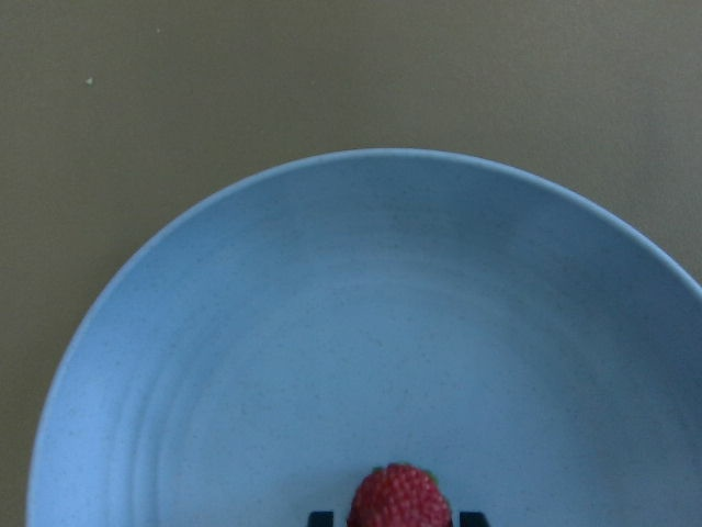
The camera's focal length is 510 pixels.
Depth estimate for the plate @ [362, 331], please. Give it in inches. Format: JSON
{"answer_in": 6.8}
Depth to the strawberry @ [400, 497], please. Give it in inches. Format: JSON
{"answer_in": 5.5}
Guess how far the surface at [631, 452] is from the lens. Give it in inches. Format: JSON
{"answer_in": 6.0}
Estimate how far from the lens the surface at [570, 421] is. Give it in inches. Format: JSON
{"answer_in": 6.2}
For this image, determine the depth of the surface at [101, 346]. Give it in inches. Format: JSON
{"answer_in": 6.6}
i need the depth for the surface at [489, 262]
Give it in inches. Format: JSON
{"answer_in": 6.4}
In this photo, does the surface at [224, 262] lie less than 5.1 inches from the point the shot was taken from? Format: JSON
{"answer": false}
